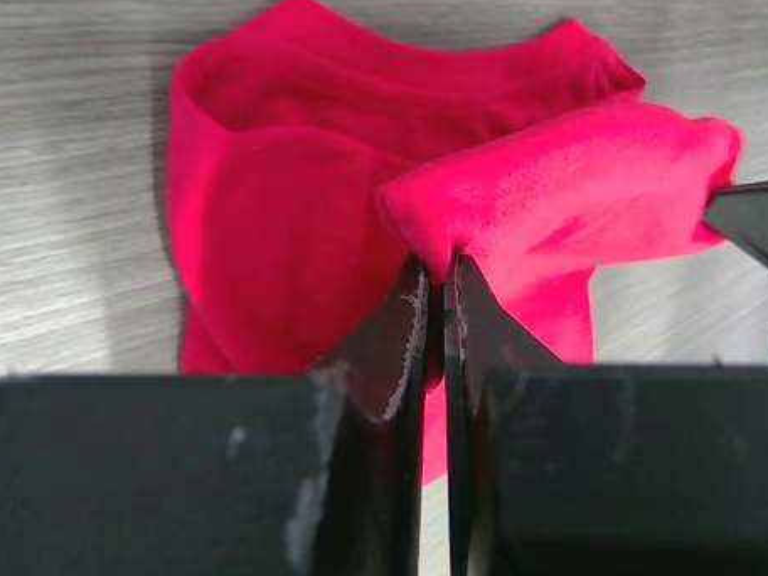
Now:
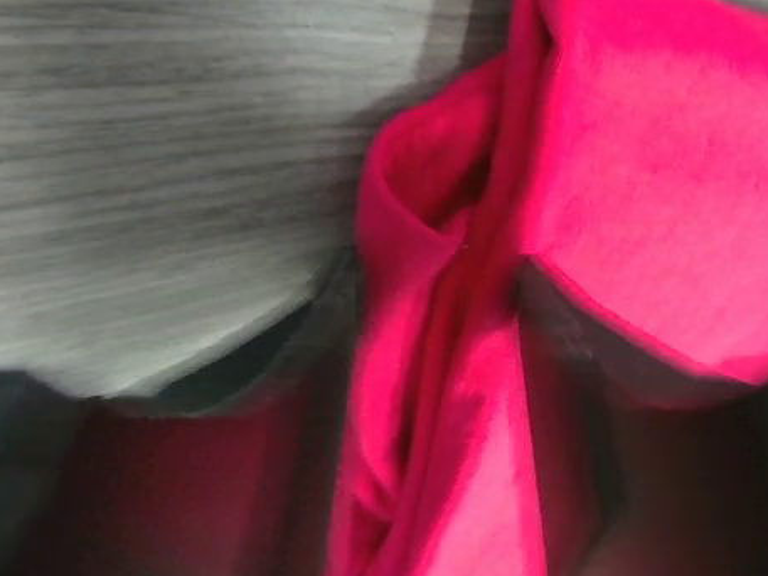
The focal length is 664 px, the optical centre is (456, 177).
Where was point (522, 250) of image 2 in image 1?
moved
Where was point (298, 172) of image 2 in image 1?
[135, 77]
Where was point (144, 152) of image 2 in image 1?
[11, 54]
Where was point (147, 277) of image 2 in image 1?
[22, 155]
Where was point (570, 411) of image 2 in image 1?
on the gripper
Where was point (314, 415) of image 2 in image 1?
on the gripper
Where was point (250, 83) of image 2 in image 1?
[87, 6]
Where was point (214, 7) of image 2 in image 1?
out of view
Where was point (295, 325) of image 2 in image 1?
on the gripper
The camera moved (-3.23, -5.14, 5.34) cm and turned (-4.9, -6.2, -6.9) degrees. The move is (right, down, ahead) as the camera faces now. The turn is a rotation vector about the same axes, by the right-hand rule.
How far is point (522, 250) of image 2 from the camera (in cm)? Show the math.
In image 1: it moved, so can't triangulate
Depth by eye ≈ 14.1 cm
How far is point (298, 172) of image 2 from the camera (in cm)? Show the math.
In image 1: (135, 77)
Lens distortion: small
Corrected for the turn = (135, 77) rotated by (4.9, 6.2, 6.9) degrees = (231, -9)
Disparity in y = -9 − 172 = -181 px
Pixels from centre = -9 − 177 = -186 px
Depth = (focal length × move down − pixels from centre × move ahead) / disparity = (664 × (-5.14) − (-186) × 5.34) / (-181) = (-3412.96 − (-993.24)) / (-181) = -2419.72 / (-181) = 13.4 cm
